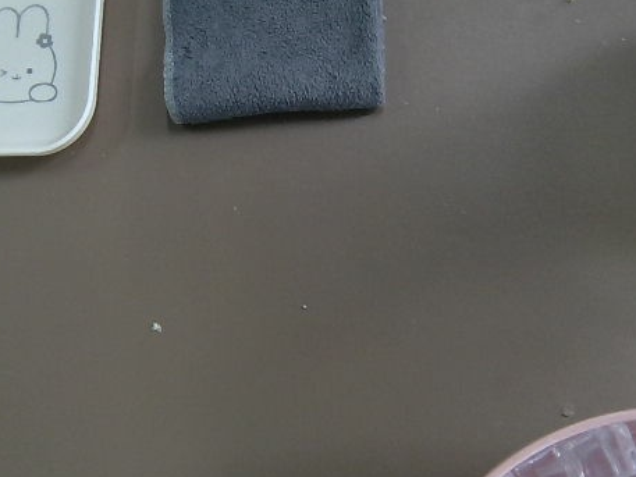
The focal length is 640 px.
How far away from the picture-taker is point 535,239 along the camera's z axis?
13.28 inches

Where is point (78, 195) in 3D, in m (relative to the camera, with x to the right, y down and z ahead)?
(-0.140, -0.025, 0.375)

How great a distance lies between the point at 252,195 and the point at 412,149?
9.2cm

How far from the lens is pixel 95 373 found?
1.166 ft

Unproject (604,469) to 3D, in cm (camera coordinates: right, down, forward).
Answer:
(11.3, 9.1, 25.4)

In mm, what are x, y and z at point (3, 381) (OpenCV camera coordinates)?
(-180, 82, 362)

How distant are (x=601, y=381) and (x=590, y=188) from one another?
9.9cm

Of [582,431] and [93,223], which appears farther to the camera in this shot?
[93,223]

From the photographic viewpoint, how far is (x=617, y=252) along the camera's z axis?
33.1 cm

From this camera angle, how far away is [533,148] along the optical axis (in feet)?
1.133

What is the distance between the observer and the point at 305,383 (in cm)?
34.0

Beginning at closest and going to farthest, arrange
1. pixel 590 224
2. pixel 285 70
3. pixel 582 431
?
pixel 582 431 < pixel 590 224 < pixel 285 70

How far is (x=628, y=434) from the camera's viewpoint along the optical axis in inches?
9.77

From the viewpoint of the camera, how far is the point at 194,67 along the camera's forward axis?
0.363 meters

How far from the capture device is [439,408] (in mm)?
329

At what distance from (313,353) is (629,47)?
23.3cm

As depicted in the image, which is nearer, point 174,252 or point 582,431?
point 582,431

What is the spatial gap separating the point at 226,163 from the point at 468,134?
135 millimetres

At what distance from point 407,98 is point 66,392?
0.252 meters

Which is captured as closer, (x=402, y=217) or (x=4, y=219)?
(x=402, y=217)

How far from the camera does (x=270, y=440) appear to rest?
1.105ft

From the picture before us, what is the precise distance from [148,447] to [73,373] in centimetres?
6.0

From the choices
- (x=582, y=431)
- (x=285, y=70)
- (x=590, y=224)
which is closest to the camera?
(x=582, y=431)
